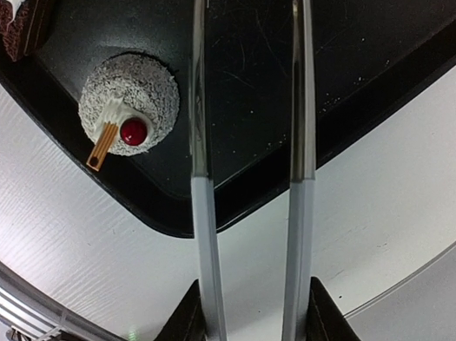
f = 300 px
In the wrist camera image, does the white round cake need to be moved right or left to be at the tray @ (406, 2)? right
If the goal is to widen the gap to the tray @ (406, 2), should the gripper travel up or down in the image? down
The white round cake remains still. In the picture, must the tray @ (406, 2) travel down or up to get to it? down
